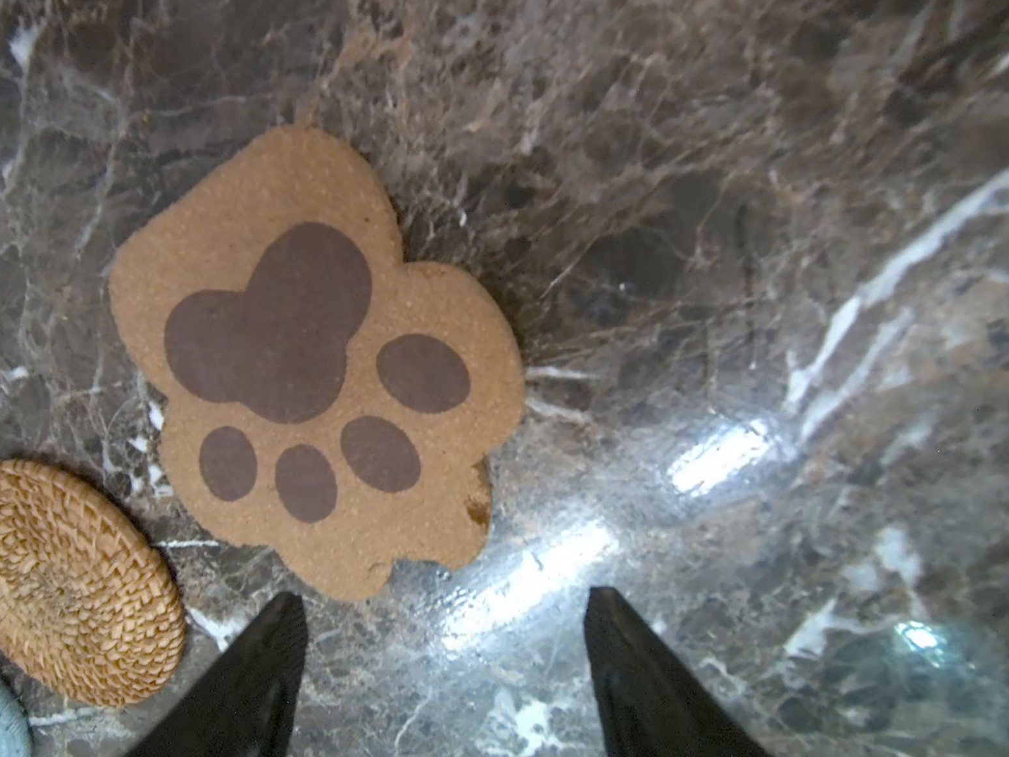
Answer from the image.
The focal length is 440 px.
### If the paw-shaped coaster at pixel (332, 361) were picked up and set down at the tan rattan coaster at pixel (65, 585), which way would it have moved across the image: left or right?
left

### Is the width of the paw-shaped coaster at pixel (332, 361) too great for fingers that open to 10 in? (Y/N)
N.

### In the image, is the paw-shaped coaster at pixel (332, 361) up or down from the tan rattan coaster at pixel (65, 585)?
up

